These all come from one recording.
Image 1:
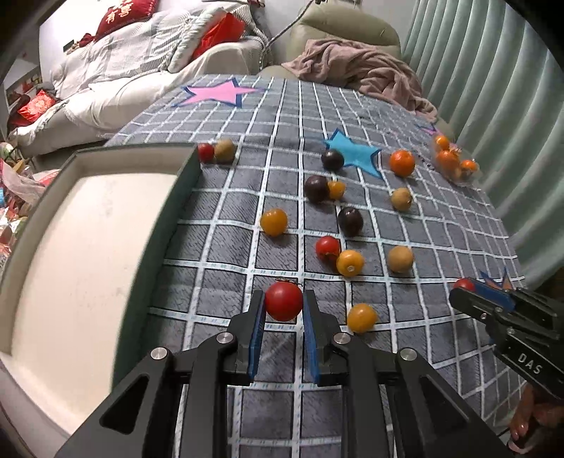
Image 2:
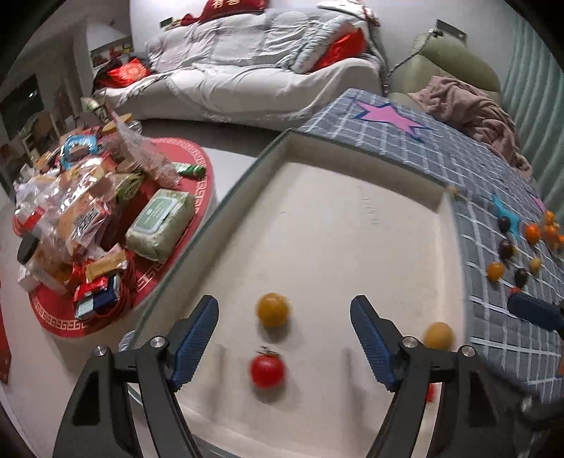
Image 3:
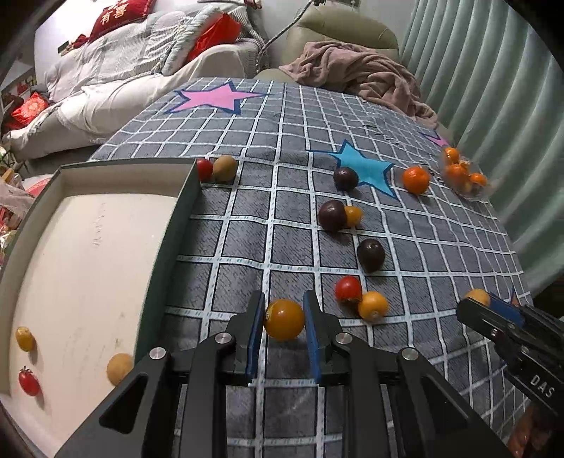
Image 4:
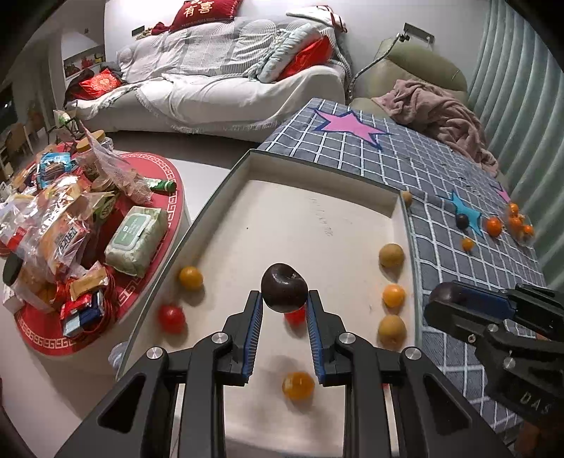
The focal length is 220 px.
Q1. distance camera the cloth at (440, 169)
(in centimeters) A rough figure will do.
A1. Around 41 centimetres.

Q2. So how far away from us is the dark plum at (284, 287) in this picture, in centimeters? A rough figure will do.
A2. Around 11 centimetres.

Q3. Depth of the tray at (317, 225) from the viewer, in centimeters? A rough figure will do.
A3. Around 24 centimetres.

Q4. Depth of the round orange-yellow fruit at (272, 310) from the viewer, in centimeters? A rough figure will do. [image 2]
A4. Around 13 centimetres.

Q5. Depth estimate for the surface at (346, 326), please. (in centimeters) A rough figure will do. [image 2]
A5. Around 14 centimetres.

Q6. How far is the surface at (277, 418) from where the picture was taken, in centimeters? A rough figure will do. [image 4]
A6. Around 12 centimetres.

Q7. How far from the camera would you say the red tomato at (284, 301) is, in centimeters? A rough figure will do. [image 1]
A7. Around 11 centimetres.

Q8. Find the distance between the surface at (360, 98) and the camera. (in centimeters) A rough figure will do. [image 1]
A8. Around 47 centimetres.

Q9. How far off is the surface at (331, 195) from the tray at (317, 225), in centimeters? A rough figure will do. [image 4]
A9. Around 6 centimetres.

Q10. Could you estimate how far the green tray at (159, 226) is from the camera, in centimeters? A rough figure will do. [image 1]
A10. Around 14 centimetres.

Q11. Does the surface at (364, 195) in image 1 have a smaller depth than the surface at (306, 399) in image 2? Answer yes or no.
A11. No.

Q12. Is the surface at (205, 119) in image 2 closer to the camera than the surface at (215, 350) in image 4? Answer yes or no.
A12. No.

